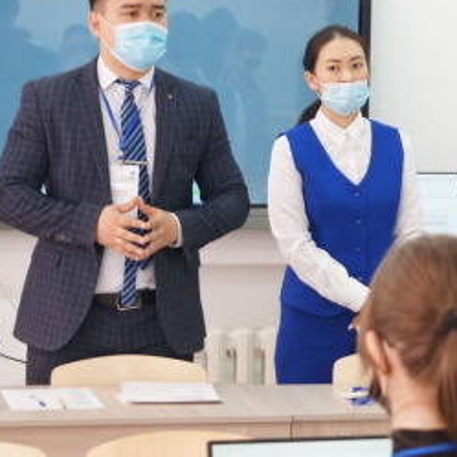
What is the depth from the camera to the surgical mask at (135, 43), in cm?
537.0
